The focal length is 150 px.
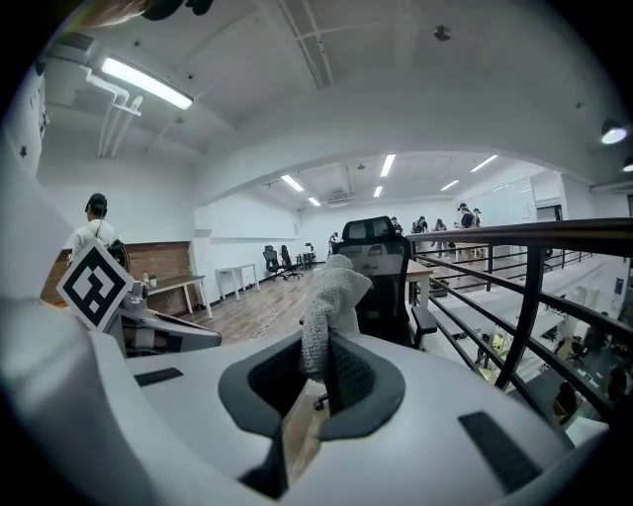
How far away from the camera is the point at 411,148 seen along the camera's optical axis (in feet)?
5.031

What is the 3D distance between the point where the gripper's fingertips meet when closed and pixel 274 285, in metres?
4.280

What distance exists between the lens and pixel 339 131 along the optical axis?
63.92 inches

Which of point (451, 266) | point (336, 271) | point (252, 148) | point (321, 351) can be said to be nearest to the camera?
point (321, 351)

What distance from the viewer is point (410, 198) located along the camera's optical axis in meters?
4.802

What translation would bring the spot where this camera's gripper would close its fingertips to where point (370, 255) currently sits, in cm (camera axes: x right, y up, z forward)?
(34.7, 4.7, 85.1)

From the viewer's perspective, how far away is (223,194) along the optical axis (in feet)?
7.397

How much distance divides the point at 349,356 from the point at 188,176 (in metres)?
3.729

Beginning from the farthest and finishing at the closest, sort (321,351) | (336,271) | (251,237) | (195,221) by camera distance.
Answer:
(251,237)
(195,221)
(336,271)
(321,351)

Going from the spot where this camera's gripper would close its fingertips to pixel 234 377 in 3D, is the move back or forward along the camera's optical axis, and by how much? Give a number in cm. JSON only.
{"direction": "back", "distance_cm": 6.1}

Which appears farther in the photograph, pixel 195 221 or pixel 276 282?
pixel 276 282

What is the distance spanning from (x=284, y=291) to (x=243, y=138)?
3.193m

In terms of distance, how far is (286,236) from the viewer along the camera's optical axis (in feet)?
18.583

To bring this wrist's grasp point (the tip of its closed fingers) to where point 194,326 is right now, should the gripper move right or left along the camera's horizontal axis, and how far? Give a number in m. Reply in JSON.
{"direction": "left", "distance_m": 0.171}

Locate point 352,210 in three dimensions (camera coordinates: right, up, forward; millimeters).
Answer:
(1250, 1663, 5356)

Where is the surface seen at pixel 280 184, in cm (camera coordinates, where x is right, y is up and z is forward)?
(-119.2, 217.2, 427.7)

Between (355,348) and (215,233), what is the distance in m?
3.698

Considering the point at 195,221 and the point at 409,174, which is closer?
the point at 195,221

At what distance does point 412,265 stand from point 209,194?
3.235 metres

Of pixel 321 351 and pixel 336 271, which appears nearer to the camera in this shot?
pixel 321 351

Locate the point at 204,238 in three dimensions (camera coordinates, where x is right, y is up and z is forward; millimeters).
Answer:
(-2382, 331, 2645)

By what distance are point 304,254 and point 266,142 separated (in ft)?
13.481

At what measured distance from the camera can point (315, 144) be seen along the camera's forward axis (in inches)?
68.00

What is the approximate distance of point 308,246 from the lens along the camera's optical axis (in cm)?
581.1

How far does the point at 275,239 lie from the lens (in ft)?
17.305

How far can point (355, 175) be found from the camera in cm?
453.3

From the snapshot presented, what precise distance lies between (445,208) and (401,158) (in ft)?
9.542
